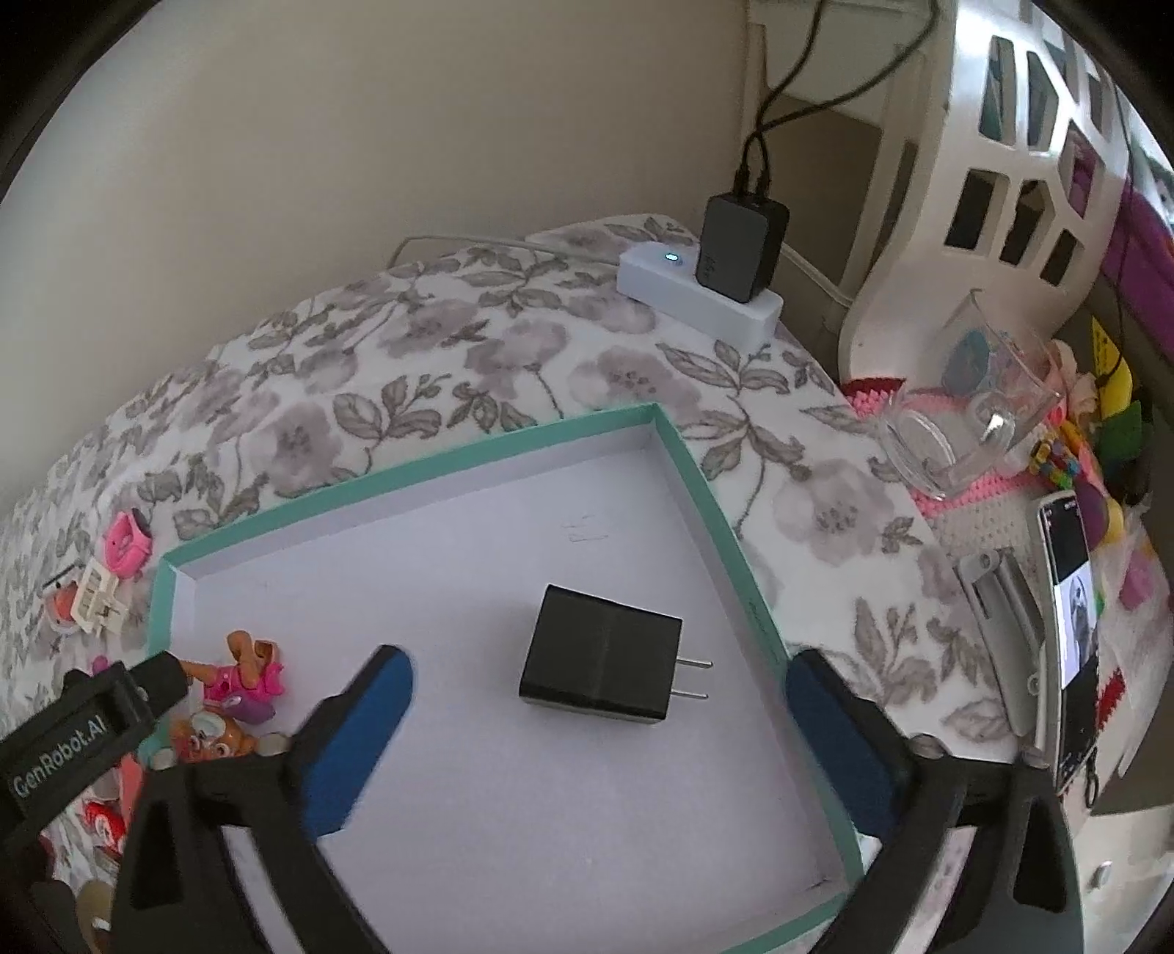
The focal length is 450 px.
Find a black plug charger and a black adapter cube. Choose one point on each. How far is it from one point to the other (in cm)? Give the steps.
Black plug charger: at (743, 227), depth ≈ 21.3 cm
Black adapter cube: at (601, 657), depth ≈ 14.9 cm
Gap across the image ≈ 23.2 cm
Depth gap = 21.3 - 14.9 = 6.4 cm
Distance = √(gap across the image² + depth gap²) = √(23.2² + 6.4²) = 24.1 cm
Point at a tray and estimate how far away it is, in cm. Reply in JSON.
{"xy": [507, 826], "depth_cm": 14.0}
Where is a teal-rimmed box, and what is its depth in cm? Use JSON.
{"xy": [560, 432], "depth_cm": 20.5}
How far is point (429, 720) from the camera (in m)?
0.162
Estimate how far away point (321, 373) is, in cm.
27.3
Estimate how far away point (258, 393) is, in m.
0.268
